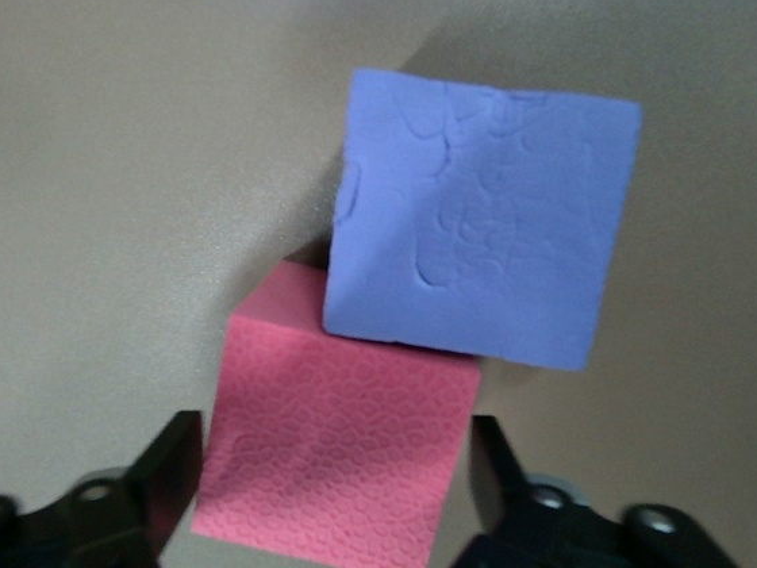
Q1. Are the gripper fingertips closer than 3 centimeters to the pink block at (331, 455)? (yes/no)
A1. no

